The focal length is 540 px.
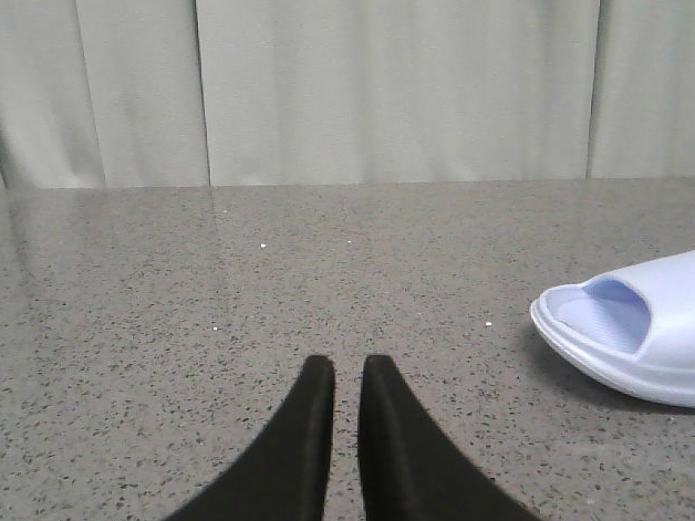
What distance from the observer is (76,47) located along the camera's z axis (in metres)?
0.570

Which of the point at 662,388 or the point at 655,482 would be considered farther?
the point at 662,388

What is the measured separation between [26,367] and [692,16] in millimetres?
673

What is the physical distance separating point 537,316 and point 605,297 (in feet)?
0.178

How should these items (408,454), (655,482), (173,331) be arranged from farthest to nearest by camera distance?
(173,331), (655,482), (408,454)

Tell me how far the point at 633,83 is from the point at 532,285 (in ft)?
1.143

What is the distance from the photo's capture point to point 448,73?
590mm

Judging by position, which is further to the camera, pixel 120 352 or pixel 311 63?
pixel 311 63

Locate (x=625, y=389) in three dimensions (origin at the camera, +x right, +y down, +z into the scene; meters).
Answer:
(0.127, 0.059, 0.254)

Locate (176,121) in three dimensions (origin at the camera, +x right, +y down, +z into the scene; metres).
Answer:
(-0.190, -0.155, 0.603)

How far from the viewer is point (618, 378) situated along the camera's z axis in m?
0.251

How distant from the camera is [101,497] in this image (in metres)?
0.217

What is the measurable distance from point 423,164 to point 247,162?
203mm

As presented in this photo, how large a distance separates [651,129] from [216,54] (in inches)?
19.11

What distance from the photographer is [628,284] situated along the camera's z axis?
0.930 ft

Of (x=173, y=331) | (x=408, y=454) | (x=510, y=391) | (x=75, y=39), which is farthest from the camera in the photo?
(x=75, y=39)

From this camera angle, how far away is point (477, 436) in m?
0.243

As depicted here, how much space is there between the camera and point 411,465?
2.97 inches

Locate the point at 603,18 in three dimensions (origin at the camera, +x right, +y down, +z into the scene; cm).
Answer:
(26.7, -25.2, 56.3)

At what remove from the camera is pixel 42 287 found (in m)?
0.395

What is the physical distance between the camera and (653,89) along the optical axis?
591mm

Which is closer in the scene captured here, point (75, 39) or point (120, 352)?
point (120, 352)

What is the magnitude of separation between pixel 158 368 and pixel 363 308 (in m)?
0.128
